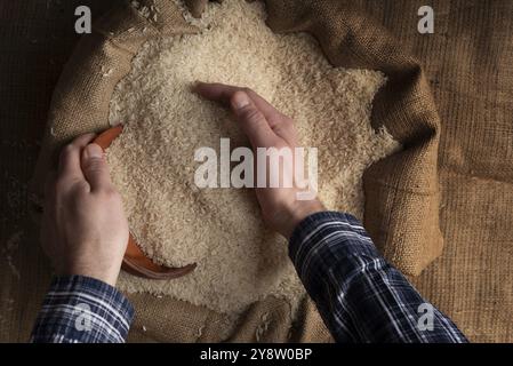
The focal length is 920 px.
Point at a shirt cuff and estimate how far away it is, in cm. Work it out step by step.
Pixel: (82, 312)
Edges: (38, 316), (133, 311)
Size in the image = √((133 - 38)² + (316 - 311)²) = 95 px
Real size ≈ 11.5 cm
Depth = focal length × real size / size in the image = 920 × 11.5 / 95 = 111.4 cm
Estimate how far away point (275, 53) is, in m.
1.279
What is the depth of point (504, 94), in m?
1.345
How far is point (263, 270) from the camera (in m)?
1.277
